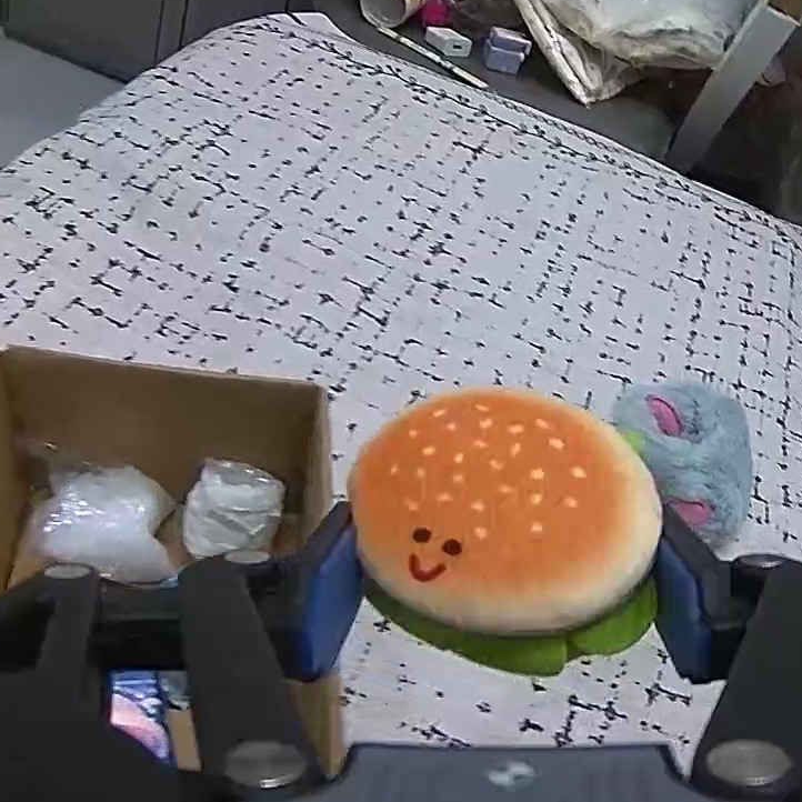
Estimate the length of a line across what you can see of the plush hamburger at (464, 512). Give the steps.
Actual size ≈ 4.7 cm
Edge pixels: (351, 512), (661, 512)
Size in pixels = 661 - 351 = 310 px
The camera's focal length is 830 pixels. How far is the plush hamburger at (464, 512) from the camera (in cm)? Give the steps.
Depth = focal length · actual size / size in pixels = 830 · 4.7 / 310 = 12.6 cm
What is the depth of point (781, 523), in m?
0.472
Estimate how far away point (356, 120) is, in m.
0.685
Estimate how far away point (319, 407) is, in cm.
34.4
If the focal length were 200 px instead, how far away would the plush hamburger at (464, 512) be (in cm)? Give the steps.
Depth = focal length · actual size / size in pixels = 200 · 4.7 / 310 = 3.0 cm
